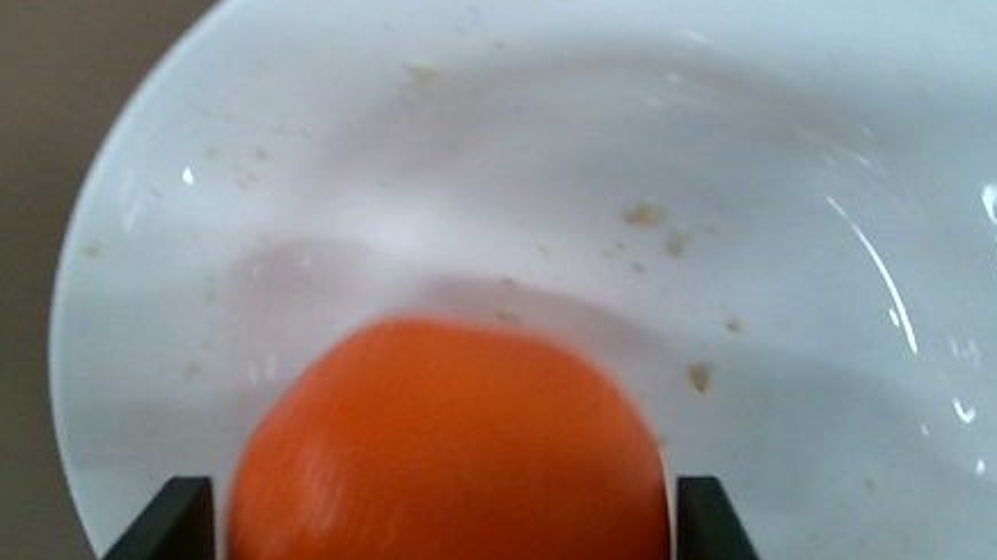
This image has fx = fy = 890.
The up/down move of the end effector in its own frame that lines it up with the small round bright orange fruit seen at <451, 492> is 16 mm up.
